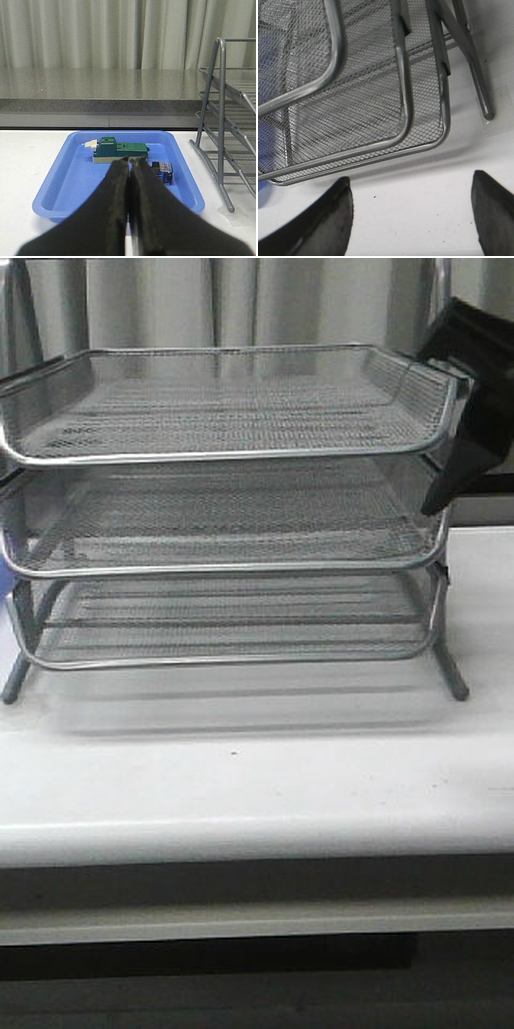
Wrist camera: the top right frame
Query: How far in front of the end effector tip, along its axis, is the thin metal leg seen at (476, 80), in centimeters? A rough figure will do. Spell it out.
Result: fifteen centimetres
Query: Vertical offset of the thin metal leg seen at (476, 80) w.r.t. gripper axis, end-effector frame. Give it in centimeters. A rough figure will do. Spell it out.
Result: two centimetres up
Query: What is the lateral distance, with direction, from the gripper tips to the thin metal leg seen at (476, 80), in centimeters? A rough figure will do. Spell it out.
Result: six centimetres right
